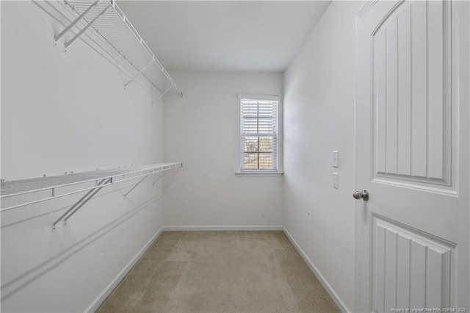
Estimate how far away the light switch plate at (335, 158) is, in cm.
173.2
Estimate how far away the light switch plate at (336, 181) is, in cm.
173.9
